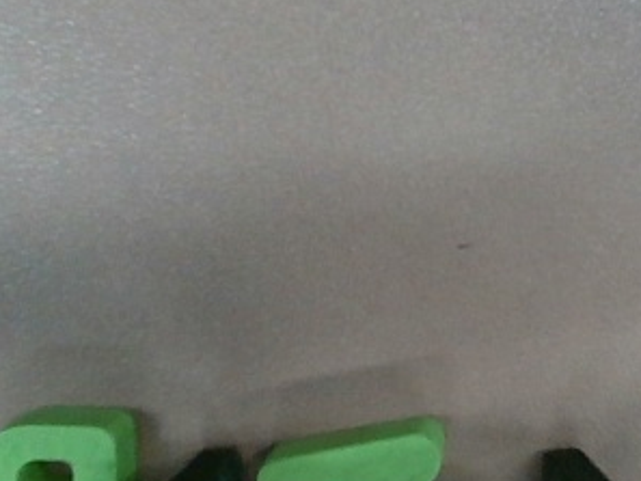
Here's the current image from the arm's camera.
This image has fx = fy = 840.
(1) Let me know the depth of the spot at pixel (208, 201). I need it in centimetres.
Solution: Maybe 14.8 cm.
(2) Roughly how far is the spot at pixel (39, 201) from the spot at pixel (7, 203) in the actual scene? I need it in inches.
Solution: About 0.2 in.
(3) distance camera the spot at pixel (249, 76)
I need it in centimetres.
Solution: 14.3 cm or so.
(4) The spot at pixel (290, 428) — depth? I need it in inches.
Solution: It's about 6.1 in away.
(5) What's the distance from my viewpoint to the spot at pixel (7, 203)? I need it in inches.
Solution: Roughly 6.1 in from the viewpoint.
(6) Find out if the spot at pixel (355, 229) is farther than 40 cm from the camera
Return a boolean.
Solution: false
